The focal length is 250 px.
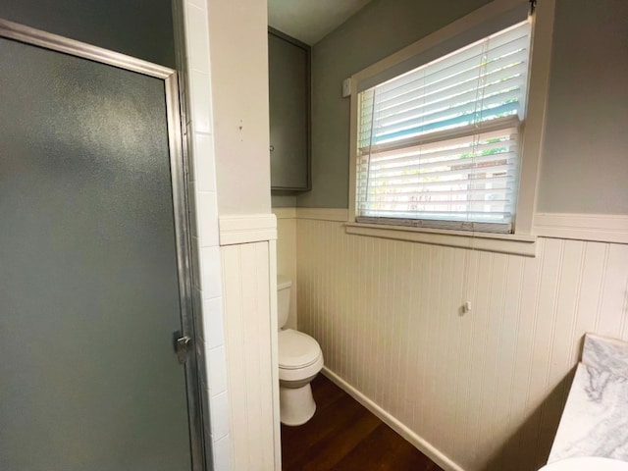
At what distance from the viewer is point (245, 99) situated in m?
0.88

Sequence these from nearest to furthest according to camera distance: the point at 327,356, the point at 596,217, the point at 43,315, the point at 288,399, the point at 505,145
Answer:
the point at 43,315
the point at 596,217
the point at 505,145
the point at 288,399
the point at 327,356

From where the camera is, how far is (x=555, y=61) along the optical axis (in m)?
0.86

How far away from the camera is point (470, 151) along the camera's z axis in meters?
1.10

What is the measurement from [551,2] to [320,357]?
6.03ft

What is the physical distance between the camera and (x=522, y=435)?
1.01 meters

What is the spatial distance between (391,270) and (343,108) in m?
1.05

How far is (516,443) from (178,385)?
4.43 ft

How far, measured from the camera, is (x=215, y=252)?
33.3 inches

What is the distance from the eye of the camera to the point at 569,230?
0.86 m

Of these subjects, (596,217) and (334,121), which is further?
(334,121)

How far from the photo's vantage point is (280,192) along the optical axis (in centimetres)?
196

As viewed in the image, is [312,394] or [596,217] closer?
[596,217]

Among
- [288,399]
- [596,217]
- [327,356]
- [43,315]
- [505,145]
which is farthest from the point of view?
[327,356]

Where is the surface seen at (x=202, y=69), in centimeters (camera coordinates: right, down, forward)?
(-34, -51, 78)

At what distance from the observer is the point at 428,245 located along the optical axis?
1.26m

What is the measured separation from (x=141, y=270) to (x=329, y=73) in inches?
63.7

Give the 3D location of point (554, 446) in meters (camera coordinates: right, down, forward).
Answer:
(0.61, 0.53, 0.64)

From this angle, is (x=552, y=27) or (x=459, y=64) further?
(x=459, y=64)

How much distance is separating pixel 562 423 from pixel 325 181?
1549 millimetres

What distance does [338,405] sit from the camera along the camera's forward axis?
5.49 ft

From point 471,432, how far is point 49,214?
5.85 ft

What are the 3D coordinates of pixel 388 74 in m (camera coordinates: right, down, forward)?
(0.40, -0.86, 1.36)
